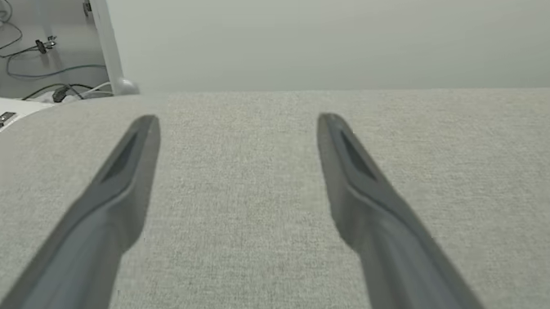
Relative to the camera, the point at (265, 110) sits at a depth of 38 cm.
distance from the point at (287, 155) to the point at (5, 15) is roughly 194 cm
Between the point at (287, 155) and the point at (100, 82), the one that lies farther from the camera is the point at (100, 82).
